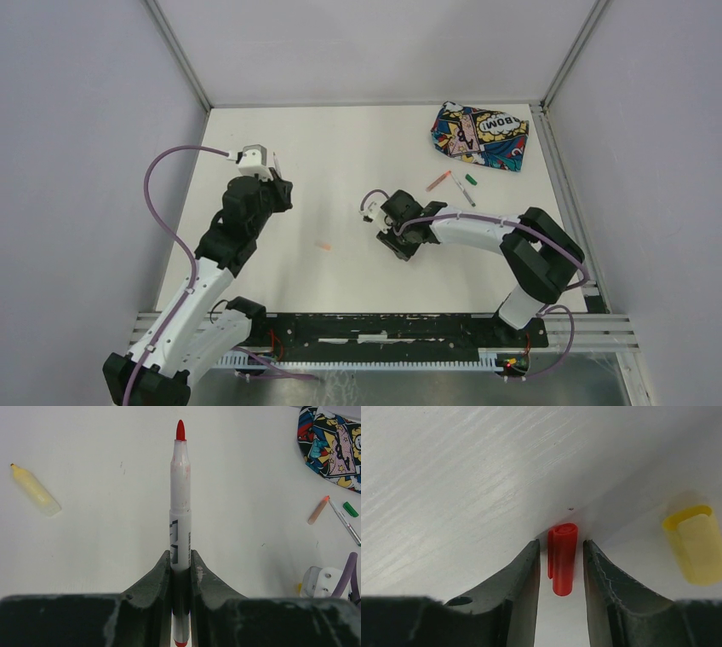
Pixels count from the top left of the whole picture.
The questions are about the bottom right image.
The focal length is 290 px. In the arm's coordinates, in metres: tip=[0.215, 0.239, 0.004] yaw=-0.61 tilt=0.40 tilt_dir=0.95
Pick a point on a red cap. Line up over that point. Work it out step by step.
Red cap: at (561, 560)
Spot straight below the gripper: (561, 546)
Gap right in the image ~ 0.000 m
Gap up in the image ~ -0.004 m
Image right, in the arm's axes = (cos(yaw), sin(yaw)) = (cos(-0.61), sin(-0.61)) = (0.820, -0.573)
Image up, in the arm's axes = (-sin(yaw), cos(yaw)) = (0.573, 0.820)
Move = gap right * image right + gap up * image up = 0.000 * (0.820, -0.573) + (-0.004) * (0.573, 0.820) = (-0.002, -0.003) m
New position = tip + move = (0.215, 0.239) + (-0.002, -0.003) = (0.213, 0.236) m
Distance to move = sqrt((-0.002)**2 + (-0.003)**2) = 0.004 m
Lined up before the move (within 0.02 m)? 0.004 < 0.02, so yes
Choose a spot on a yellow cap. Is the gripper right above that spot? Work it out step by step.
Yellow cap: at (697, 546)
Spot straight below the gripper: (561, 546)
Gap right in the image ~ 0.062 m
Gap up in the image ~ 0.011 m
Image right, in the arm's axes = (cos(yaw), sin(yaw)) = (cos(-0.61), sin(-0.61)) = (0.820, -0.573)
Image up, in the arm's axes = (-sin(yaw), cos(yaw)) = (0.573, 0.820)
Move = gap right * image right + gap up * image up = 0.062 * (0.820, -0.573) + 0.011 * (0.573, 0.820) = (0.057, -0.027) m
New position = tip + move = (0.215, 0.239) + (0.057, -0.027) = (0.272, 0.212) m
Distance to move = sqrt(0.057**2 + (-0.027)**2) = 0.063 m
Lined up (within 0.02 m)? 0.063 >= 0.02, so no
